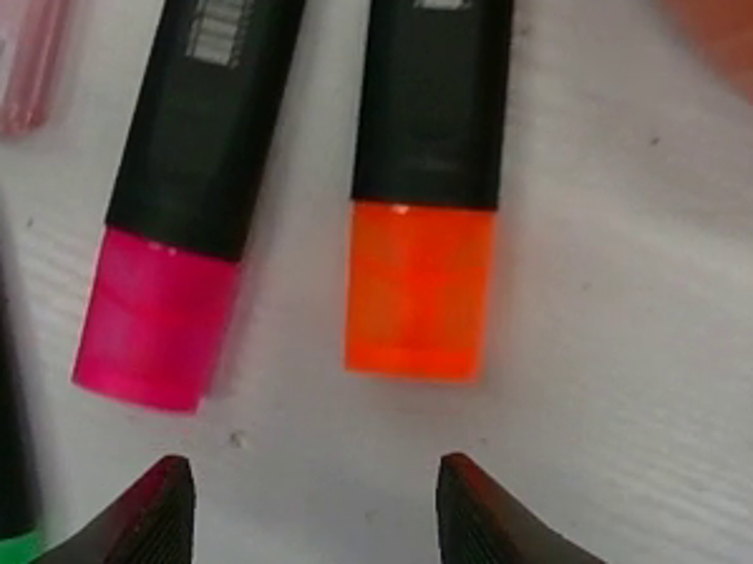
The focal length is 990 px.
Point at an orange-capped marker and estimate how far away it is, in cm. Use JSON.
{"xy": [426, 89], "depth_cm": 17.6}
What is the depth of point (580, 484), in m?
0.198
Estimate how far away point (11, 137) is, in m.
0.202
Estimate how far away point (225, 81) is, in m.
0.181
